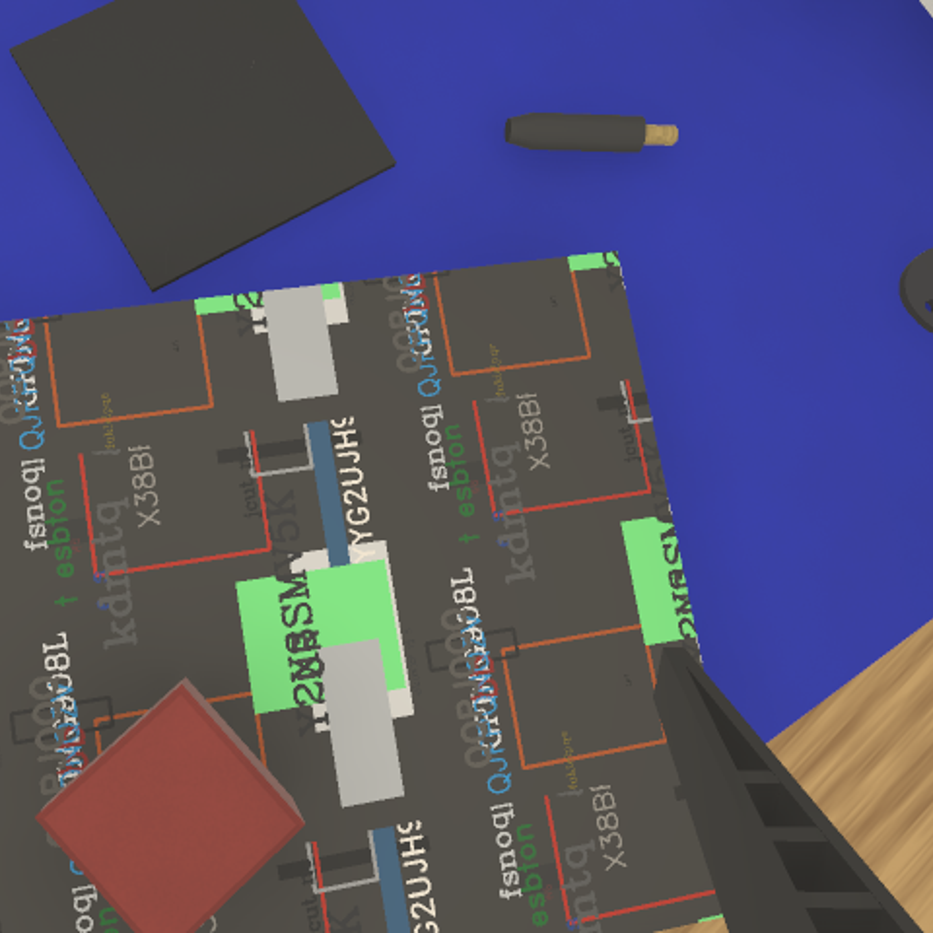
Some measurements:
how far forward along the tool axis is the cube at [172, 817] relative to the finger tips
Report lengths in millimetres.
34
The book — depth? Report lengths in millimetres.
244
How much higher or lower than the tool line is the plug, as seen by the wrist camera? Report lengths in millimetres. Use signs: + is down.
-29
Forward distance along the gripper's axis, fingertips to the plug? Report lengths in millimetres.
193
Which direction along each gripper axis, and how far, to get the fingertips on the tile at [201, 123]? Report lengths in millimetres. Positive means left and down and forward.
31, -33, 186
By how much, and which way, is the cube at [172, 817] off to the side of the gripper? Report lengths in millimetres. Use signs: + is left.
23
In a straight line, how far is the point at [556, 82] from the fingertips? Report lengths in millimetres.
227
